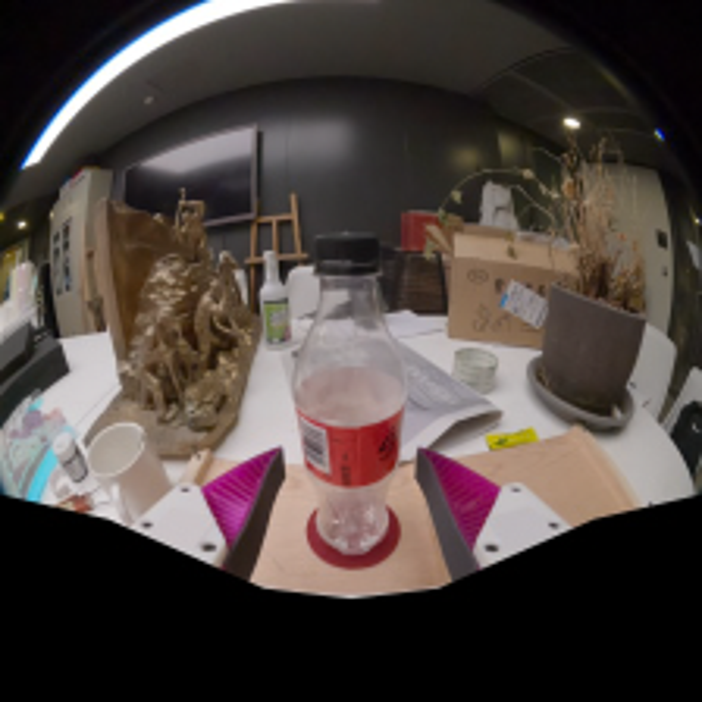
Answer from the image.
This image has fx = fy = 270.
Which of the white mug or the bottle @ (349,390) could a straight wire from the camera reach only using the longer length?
the white mug
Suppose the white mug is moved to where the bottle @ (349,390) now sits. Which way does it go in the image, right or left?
right
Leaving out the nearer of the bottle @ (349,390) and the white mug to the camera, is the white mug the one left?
yes
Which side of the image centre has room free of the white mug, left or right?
right
